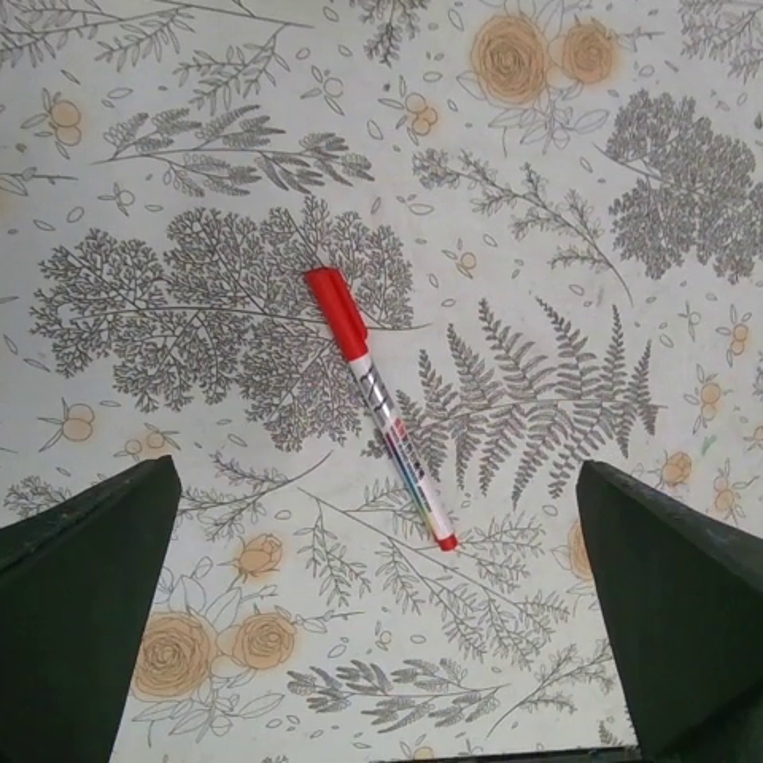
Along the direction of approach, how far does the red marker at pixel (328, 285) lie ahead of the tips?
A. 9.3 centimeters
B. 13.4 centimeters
B

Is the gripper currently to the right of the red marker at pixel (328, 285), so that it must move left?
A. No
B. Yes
B

